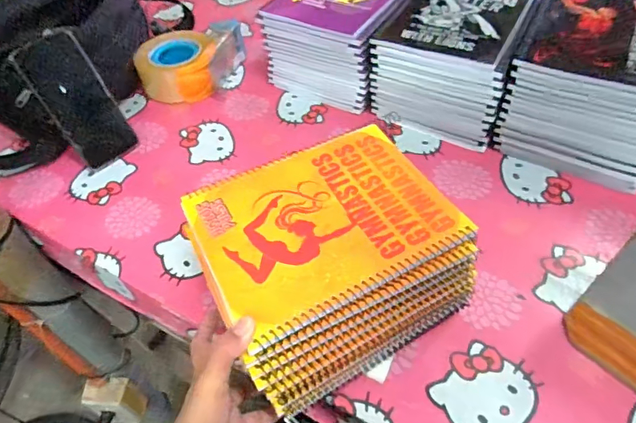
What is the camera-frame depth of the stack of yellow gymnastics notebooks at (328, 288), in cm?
40.1
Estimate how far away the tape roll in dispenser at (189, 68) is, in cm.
69.9
